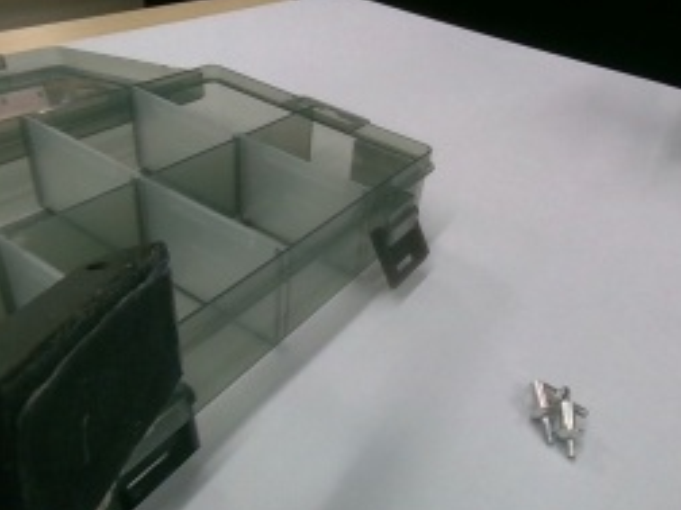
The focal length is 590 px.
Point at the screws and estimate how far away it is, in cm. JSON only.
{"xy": [555, 414], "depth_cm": 19.0}
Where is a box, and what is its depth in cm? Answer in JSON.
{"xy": [95, 225], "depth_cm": 18.8}
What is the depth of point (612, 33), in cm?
79.4
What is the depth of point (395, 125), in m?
0.366
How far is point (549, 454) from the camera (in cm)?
18.0
